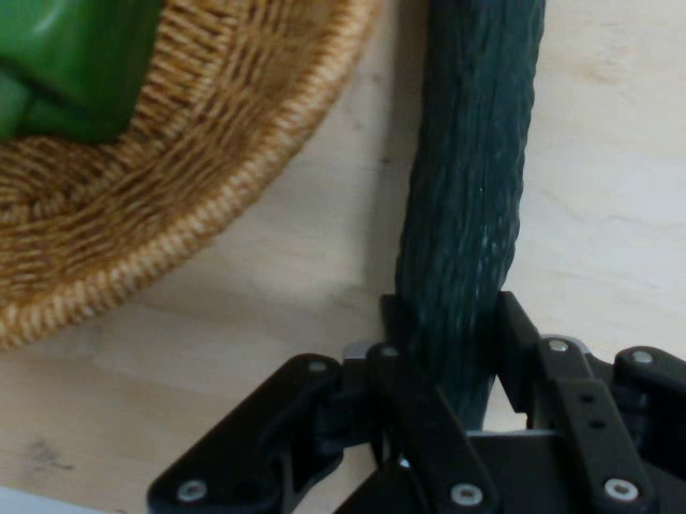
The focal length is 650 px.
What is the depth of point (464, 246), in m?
0.183
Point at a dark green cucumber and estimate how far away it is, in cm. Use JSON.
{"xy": [472, 161], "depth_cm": 18.1}
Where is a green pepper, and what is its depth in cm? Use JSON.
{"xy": [64, 64], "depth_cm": 16.6}
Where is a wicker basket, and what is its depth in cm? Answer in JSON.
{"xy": [214, 161], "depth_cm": 20.6}
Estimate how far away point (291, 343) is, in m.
0.215
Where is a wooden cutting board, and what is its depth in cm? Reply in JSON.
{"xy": [611, 214], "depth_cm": 22.8}
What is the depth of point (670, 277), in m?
0.227
